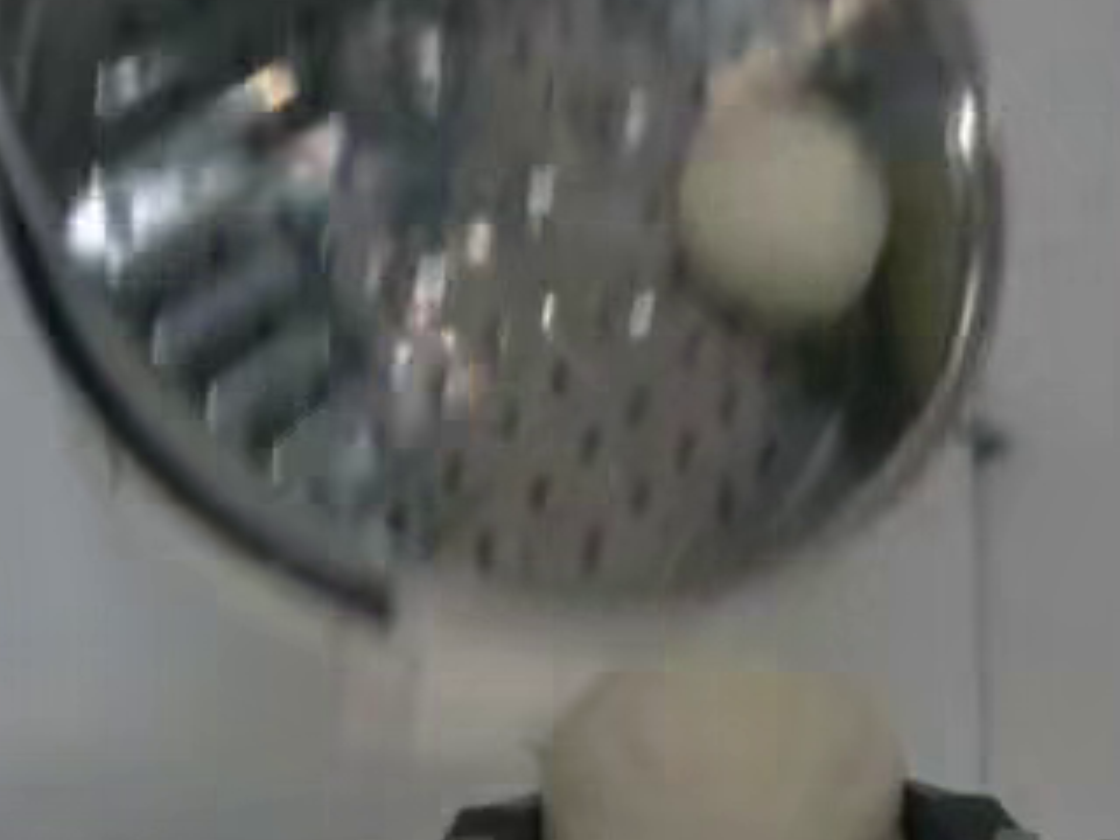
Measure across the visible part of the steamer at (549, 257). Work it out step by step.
True size ≈ 28.7 cm
Edges: (12, 257), (1002, 257)
Apparent size = 1002 - 12 = 990 px
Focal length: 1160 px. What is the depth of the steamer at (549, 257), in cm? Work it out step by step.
Distance from the camera = focal length · true size / apparent size = 1160 · 28.7 / 990 = 33.6 cm
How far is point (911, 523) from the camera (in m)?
0.608
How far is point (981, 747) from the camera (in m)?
0.599
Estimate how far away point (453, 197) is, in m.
0.368
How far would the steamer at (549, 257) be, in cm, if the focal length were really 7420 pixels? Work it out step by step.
Distance from the camera = focal length · true size / apparent size = 7420 · 28.7 / 990 = 215.1 cm
